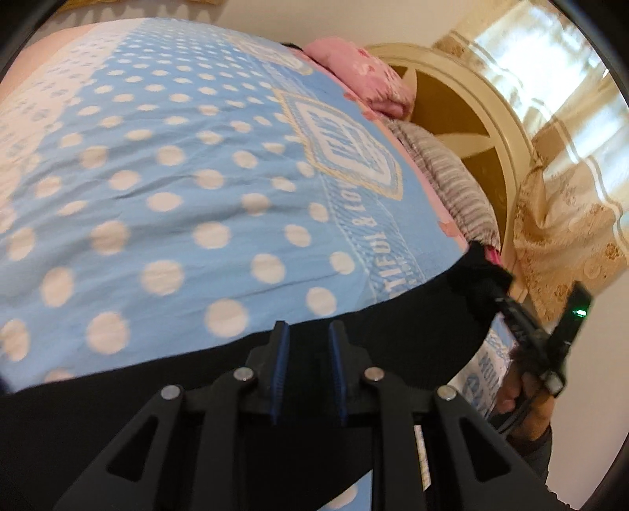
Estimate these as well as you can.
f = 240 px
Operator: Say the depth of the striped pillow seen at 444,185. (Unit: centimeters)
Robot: The camera is 65.7 cm from the striped pillow seen at 444,185.
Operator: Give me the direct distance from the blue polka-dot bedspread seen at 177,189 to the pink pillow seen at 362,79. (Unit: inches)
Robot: Close to 37.8 in.
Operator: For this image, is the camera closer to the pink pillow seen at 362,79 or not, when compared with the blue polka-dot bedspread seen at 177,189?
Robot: nope
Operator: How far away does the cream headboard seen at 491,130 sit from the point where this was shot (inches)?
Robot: The depth is 27.2 in.
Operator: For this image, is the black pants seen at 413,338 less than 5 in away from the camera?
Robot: nope
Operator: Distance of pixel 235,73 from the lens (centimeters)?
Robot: I'd estimate 37.2 cm.
